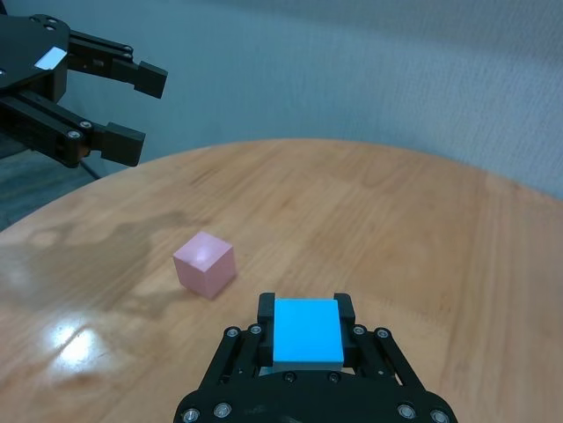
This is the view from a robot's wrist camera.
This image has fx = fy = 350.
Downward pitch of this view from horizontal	37 degrees
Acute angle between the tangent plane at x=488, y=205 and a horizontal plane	0 degrees
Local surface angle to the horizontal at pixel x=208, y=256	2 degrees
